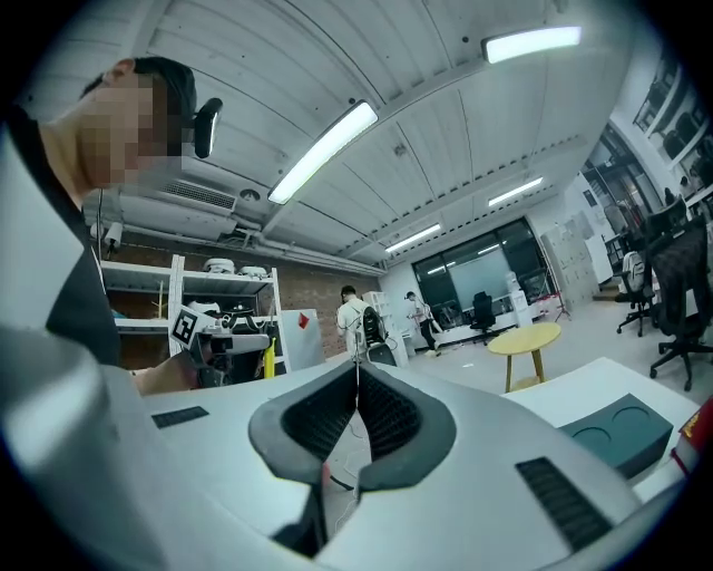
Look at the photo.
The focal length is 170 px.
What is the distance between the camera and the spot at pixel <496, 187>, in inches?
103.9

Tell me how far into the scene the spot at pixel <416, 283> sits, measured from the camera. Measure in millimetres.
4630

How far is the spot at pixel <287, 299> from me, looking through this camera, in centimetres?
268.1

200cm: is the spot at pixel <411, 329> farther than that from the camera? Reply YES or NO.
YES

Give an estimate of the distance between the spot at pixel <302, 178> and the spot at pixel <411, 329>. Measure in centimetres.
441.7

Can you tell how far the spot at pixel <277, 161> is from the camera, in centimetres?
149.2

